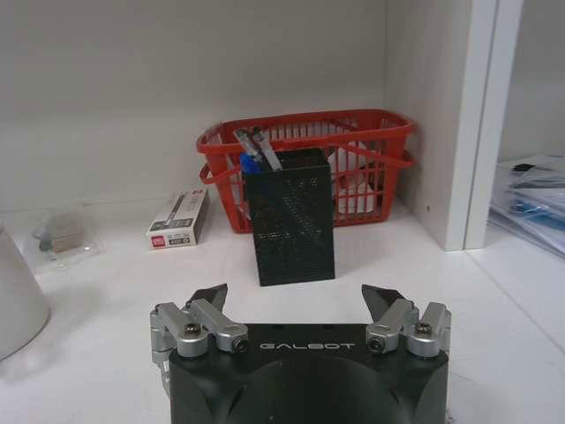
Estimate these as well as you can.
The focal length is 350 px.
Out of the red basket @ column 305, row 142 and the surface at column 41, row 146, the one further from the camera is the surface at column 41, row 146.
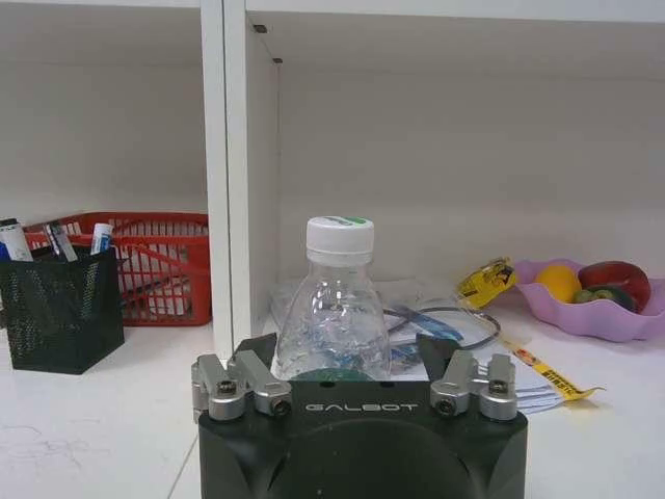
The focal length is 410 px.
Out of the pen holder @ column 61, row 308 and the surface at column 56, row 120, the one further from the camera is the surface at column 56, row 120.
